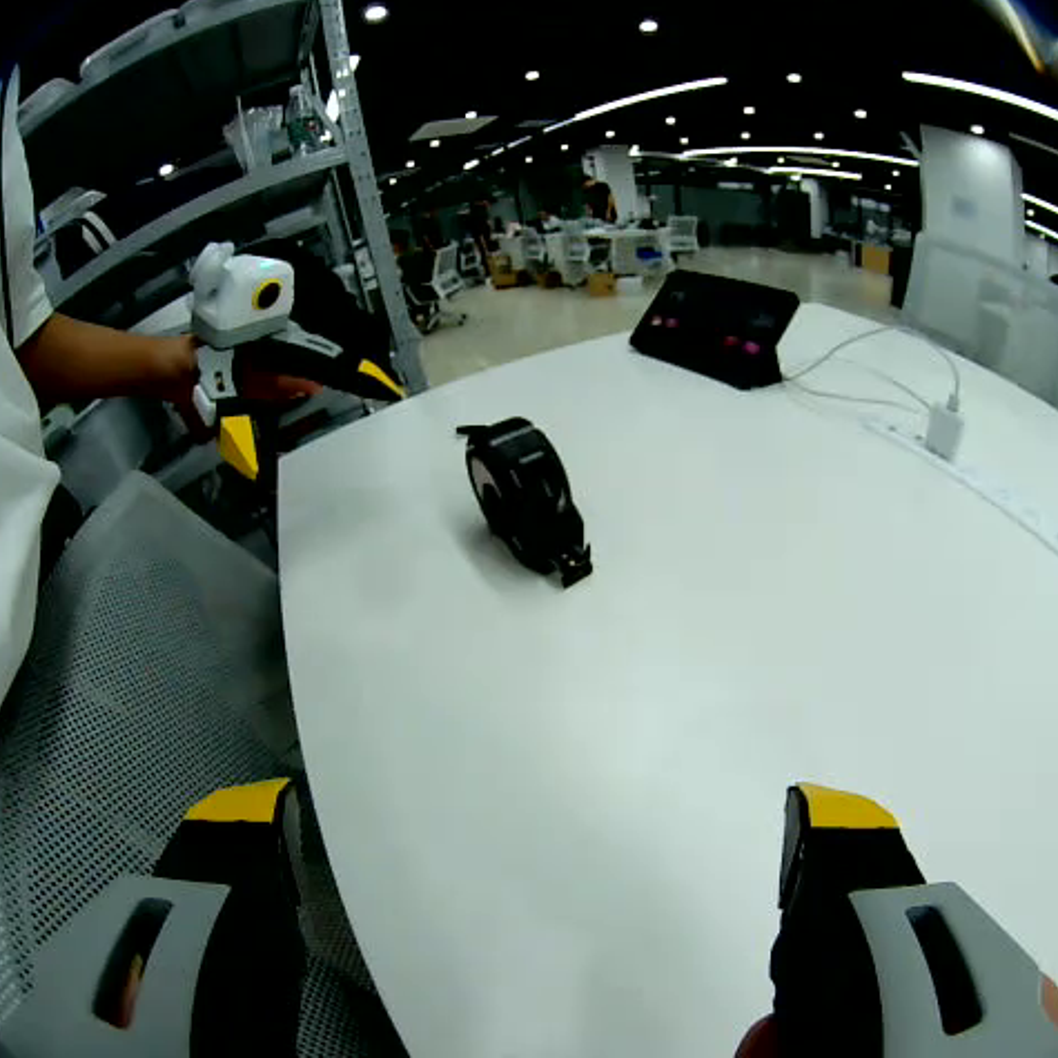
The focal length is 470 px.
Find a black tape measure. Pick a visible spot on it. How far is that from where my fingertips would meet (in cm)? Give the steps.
Where the fingertips would meet: pixel (556, 770), depth ≈ 12.5 cm
Black tape measure: pixel (515, 466), depth ≈ 28.0 cm
Ahead = object depth − fingertip depth = 28.0 − 12.5 = 15.5 cm
Right of the fingertips ≈ -2.0 cm
Down from the fingertips ≈ -11.5 cm
Straight-line distance = √(ahead² + right² + down²) = √(15.5² + (-2.0)² + (-11.5)²) = 19.4 cm
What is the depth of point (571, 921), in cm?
14.7
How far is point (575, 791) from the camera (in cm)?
19.1
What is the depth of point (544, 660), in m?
0.248
